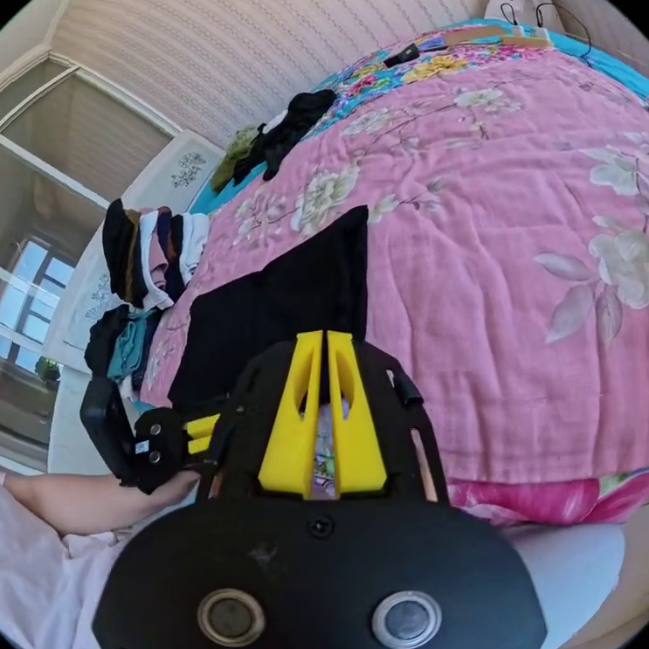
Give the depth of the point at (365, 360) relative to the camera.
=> around 9.7 centimetres
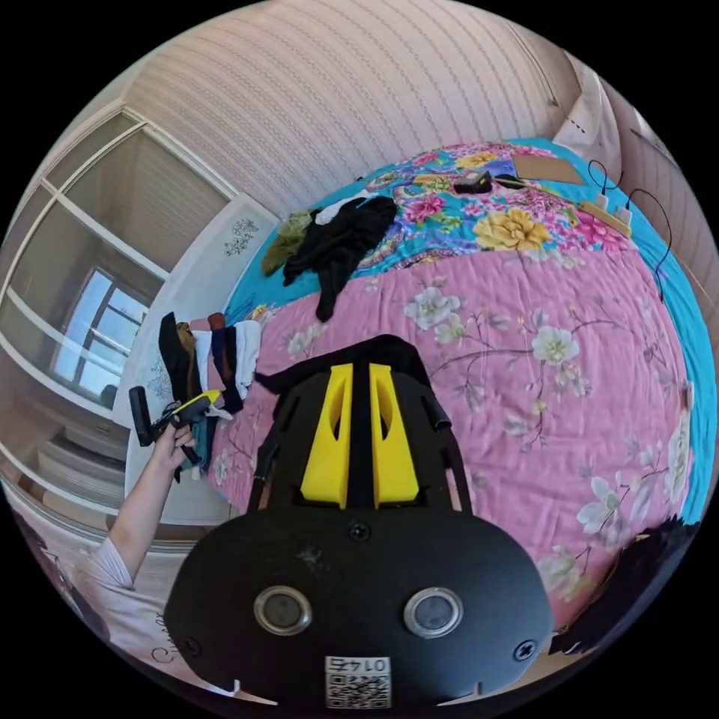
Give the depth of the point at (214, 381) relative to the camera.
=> around 63.1 centimetres
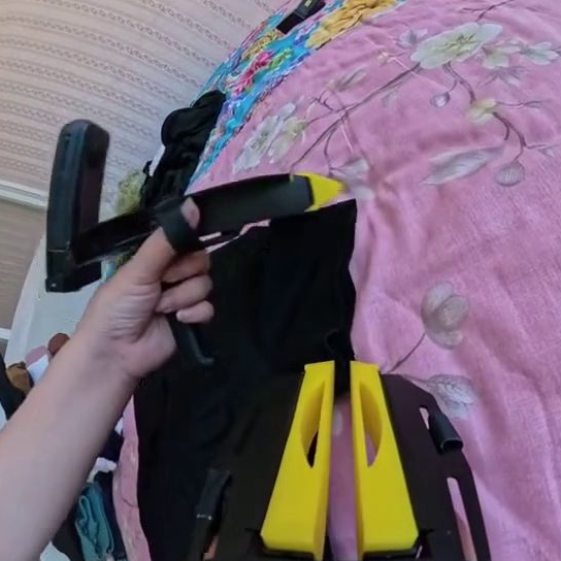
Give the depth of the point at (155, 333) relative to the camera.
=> around 19.8 centimetres
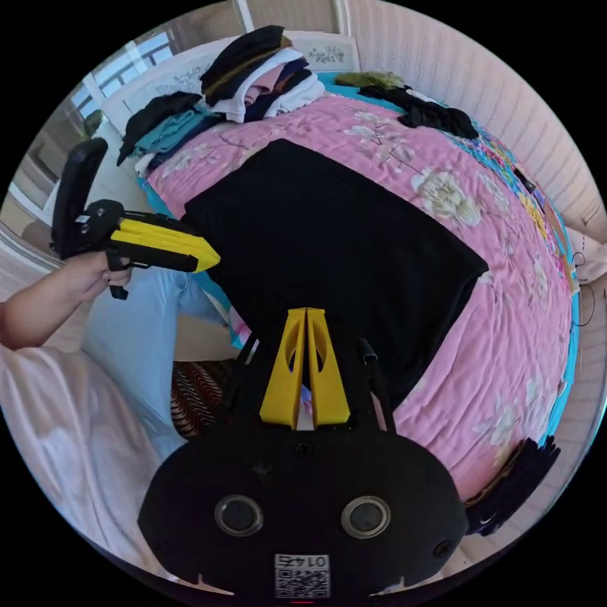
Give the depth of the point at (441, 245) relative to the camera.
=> around 20.2 centimetres
